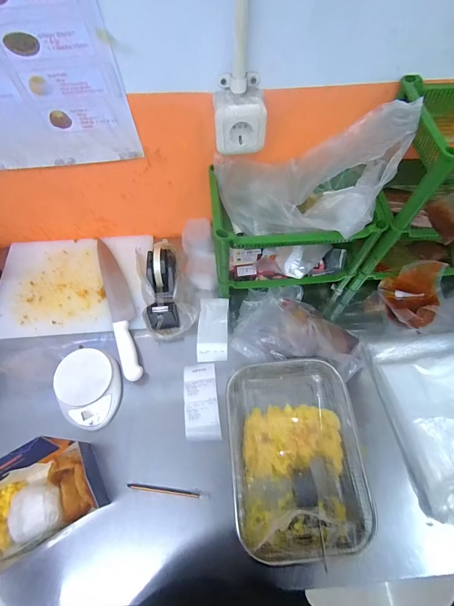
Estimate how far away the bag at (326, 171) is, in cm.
48.6
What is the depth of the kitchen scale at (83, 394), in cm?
58.6
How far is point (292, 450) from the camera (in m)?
0.489
